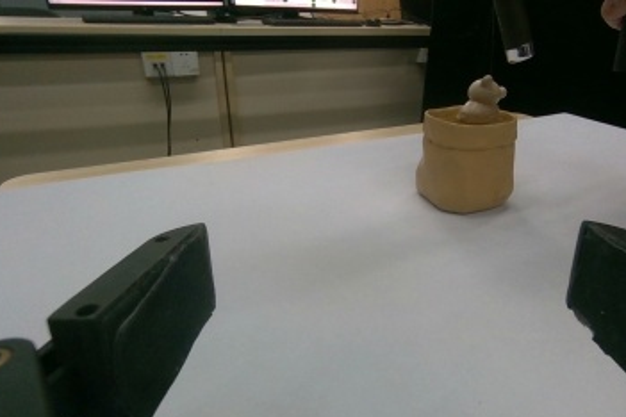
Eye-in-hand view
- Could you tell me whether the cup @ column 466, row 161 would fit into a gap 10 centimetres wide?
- yes
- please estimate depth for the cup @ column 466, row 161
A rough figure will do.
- 12 inches
